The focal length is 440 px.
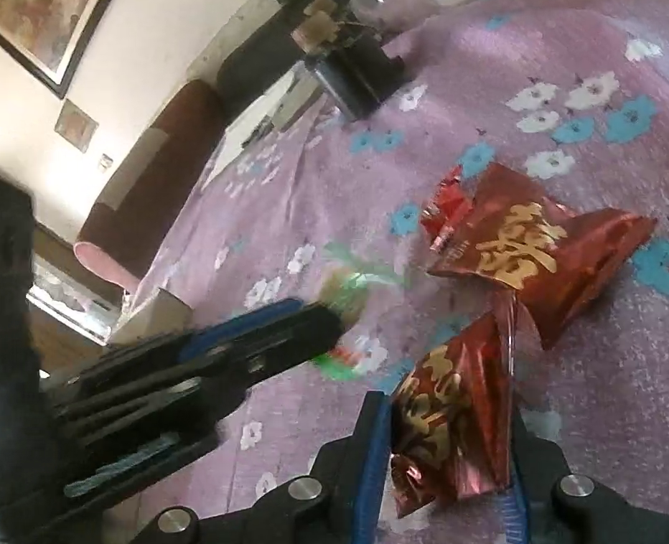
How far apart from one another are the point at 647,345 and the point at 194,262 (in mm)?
457

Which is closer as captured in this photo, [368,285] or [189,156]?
[368,285]

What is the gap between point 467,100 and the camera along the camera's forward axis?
0.766 ft

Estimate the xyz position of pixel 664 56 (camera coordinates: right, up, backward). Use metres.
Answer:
(0.134, 0.097, -0.133)

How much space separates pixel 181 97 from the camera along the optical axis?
5.997 ft

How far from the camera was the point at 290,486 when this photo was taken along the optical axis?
77 millimetres

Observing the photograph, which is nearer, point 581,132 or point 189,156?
point 581,132

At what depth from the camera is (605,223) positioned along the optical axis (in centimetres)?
11.3

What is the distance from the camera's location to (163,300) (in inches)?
15.23

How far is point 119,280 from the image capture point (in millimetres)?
1512

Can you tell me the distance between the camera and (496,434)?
3.08 inches

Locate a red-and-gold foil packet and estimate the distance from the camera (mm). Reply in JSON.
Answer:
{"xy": [457, 413], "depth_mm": 90}

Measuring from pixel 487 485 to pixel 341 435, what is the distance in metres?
0.10

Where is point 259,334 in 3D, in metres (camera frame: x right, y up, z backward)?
(-0.027, -0.022, -0.154)

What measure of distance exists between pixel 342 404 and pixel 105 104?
8.447 ft

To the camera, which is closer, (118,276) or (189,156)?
(118,276)

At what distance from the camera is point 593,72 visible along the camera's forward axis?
0.17 m

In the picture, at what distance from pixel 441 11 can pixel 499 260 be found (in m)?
0.36
